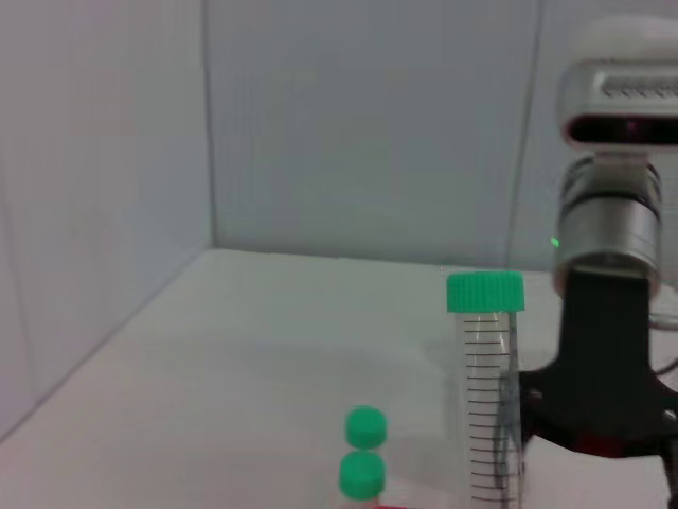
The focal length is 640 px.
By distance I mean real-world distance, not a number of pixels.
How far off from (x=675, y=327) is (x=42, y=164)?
2.049 feet

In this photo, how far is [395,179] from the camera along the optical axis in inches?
32.33

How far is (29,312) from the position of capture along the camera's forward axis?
0.505 m

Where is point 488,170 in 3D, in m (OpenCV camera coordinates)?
(0.194, -0.108, 0.798)

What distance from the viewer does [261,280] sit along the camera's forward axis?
2.551 ft

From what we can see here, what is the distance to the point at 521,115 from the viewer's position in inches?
30.25

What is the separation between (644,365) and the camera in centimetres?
34.3

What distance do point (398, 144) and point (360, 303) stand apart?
0.216m

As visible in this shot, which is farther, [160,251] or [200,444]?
[160,251]

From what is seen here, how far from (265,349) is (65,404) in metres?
0.181

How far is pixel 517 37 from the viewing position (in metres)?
0.739

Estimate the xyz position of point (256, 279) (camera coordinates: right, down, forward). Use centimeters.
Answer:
(-9.0, 2.7, 77.7)

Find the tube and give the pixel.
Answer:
[487, 393]

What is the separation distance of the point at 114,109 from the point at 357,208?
344 mm

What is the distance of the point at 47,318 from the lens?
1.739 feet

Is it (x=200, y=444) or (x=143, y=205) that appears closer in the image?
(x=200, y=444)

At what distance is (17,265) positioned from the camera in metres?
0.486

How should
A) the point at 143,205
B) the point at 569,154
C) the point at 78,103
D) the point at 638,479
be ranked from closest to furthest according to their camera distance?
1. the point at 638,479
2. the point at 78,103
3. the point at 143,205
4. the point at 569,154
